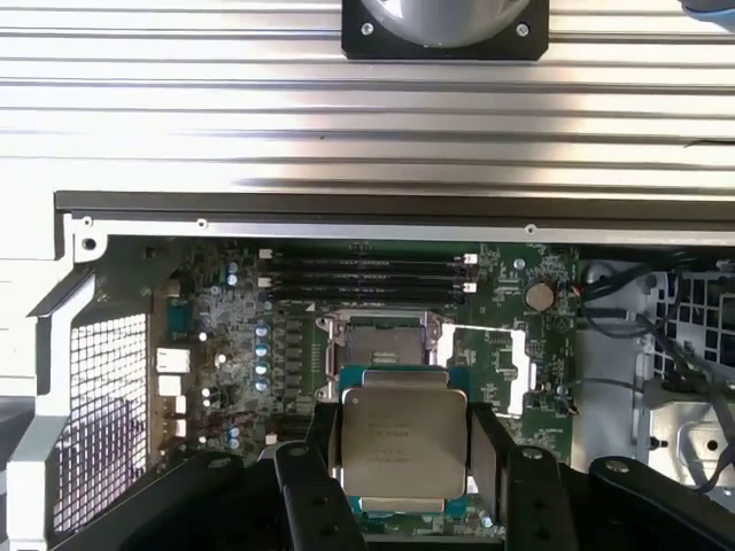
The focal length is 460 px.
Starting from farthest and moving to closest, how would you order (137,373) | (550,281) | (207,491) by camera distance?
1. (550,281)
2. (137,373)
3. (207,491)

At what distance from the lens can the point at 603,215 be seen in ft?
0.608

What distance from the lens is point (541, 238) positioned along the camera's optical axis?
0.615ft

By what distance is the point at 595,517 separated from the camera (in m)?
0.107

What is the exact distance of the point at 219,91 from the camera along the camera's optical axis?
36.1 centimetres

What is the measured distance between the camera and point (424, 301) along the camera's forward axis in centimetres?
33.4

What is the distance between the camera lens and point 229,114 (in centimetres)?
36.2

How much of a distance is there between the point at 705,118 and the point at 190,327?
1.411 ft

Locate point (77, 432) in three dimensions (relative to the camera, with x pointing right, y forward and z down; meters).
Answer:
(-0.150, 0.231, 0.078)

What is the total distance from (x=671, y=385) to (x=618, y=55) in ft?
0.825

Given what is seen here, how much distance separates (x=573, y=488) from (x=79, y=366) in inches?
9.55

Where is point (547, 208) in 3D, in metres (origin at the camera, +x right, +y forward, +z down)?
(0.073, 0.186, -0.030)

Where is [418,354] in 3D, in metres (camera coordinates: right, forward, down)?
(0.037, 0.336, 0.054)

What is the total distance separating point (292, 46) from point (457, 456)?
0.332m

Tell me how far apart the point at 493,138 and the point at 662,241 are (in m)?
0.196

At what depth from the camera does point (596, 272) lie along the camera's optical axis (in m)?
0.349

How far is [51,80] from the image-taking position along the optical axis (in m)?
0.365

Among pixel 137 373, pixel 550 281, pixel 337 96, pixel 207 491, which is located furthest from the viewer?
pixel 337 96

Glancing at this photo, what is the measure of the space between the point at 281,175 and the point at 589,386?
29.4 centimetres

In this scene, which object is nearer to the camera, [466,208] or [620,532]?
[620,532]

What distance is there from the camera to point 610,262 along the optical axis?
0.349 metres

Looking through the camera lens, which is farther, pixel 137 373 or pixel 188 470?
pixel 137 373

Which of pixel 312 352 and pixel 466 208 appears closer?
pixel 466 208
